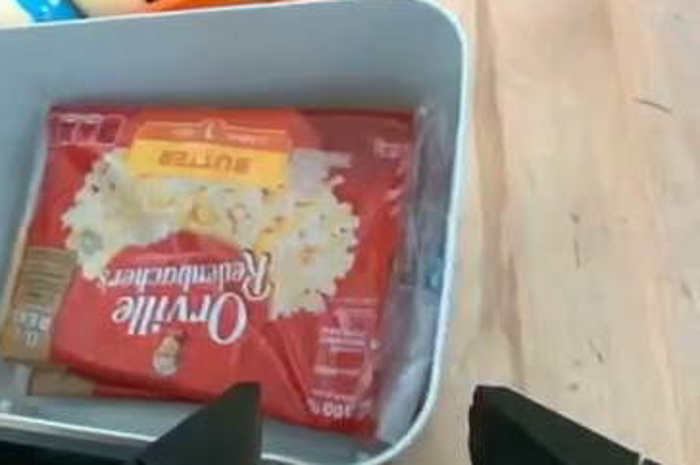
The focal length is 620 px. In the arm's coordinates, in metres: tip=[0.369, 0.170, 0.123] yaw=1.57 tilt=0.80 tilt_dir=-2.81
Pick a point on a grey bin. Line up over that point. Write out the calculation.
Grey bin: at (456, 179)
Going straight down, the gripper lands at: (400, 437)
Offset right in the picture ≈ 0.019 m
Offset up in the picture ≈ 0.062 m
Picture right, in the arm's axes = (cos(yaw), sin(yaw)) = (cos(1.57), sin(1.57)) = (0.001, 1.000)
Picture up, in the arm's axes = (-sin(yaw), cos(yaw)) = (-1.000, 0.001)
Move = offset right × picture right + offset up × picture up = 0.019 × (0.001, 1.000) + 0.062 × (-1.000, 0.001) = (-0.062, 0.019) m
Goal = tip + move = (0.369, 0.170) + (-0.062, 0.019) = (0.307, 0.189) m
Distance to move = √((-0.062)² + 0.019²) = 0.065 m
Lined up to begin with (within 0.02 m)? 0.065 ≥ 0.02, so no
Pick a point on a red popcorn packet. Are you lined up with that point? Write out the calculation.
Red popcorn packet: at (214, 256)
Going straight down, the gripper lands at: (400, 437)
Offset right in the picture ≈ -0.064 m
Offset up in the picture ≈ 0.068 m
Picture right, in the arm's axes = (cos(yaw), sin(yaw)) = (cos(1.57), sin(1.57)) = (0.001, 1.000)
Picture up, in the arm's axes = (-sin(yaw), cos(yaw)) = (-1.000, 0.001)
Move = offset right × picture right + offset up × picture up = -0.064 × (0.001, 1.000) + 0.068 × (-1.000, 0.001) = (-0.068, -0.064) m
Goal = tip + move = (0.369, 0.170) + (-0.068, -0.064) = (0.301, 0.106) m
Distance to move = √((-0.068)² + (-0.064)²) = 0.093 m
Lined up (within 0.02 m)? 0.093 ≥ 0.02, so no
